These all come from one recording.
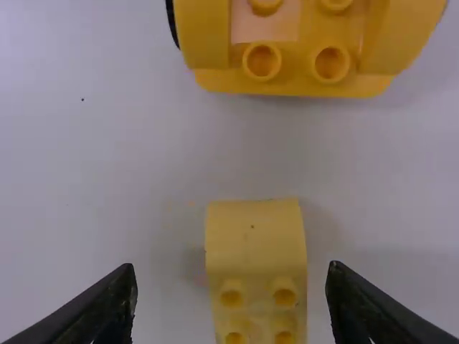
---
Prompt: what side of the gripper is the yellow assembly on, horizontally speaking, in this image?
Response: right

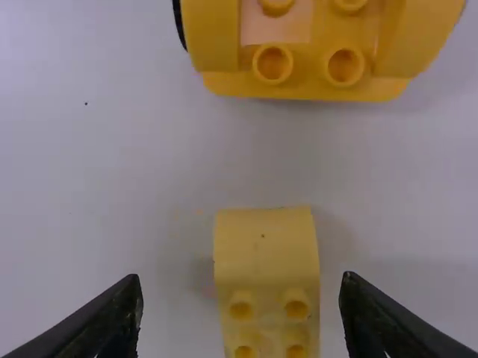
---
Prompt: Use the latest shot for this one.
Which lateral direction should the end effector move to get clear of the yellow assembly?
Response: left

